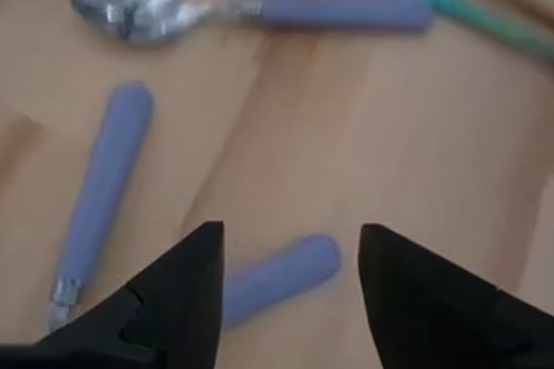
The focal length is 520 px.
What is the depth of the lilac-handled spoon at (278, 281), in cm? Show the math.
Actual span ≈ 1.7 cm
Edge pixels: (267, 259), (287, 299)
Apparent span = sqrt((287 - 267)^2 + (299 - 259)^2) = 45 px
Depth = focal length * actual span / apparent span = 520 * 1.7 / 45 = 19.6 cm
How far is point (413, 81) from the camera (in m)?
0.242
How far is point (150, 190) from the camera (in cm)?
21.1
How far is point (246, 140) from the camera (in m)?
0.222
